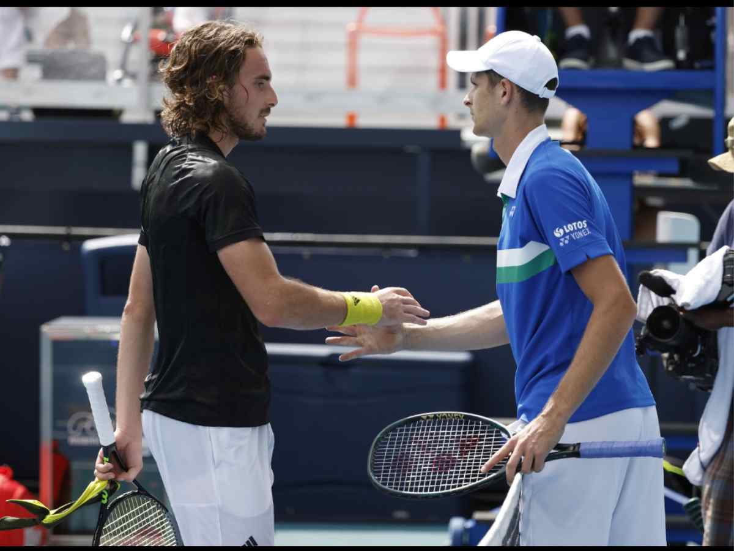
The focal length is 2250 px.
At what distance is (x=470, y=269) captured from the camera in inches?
502

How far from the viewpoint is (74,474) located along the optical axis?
37.9ft

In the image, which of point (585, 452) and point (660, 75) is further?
point (660, 75)

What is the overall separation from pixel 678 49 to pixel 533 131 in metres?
6.07

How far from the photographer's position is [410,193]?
15922 millimetres

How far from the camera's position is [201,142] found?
568cm

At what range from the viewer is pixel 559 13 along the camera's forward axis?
1236cm

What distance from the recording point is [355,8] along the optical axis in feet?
69.6

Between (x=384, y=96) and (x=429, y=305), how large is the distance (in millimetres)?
3561

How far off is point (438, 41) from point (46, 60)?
5215 mm

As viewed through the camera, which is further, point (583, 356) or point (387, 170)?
point (387, 170)

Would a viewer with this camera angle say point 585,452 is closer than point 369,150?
Yes

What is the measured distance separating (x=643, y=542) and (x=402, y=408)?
6.47 meters

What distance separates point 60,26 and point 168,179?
37.4 ft

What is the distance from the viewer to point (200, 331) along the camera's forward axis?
5.54m

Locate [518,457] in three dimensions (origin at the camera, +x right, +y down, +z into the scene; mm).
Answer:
(346, 414, 5121)

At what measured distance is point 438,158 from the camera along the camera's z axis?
52.3 ft

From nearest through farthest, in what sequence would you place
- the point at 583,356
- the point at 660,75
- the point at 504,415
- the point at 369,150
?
the point at 583,356 < the point at 660,75 < the point at 504,415 < the point at 369,150

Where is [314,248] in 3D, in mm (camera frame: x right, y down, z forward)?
(-302, -152, 12828)

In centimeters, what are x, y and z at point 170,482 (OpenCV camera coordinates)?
(-49, 52, 568)

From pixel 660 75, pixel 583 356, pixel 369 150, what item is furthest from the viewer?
pixel 369 150

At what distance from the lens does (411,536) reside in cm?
1177

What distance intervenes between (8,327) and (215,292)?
26.3 feet
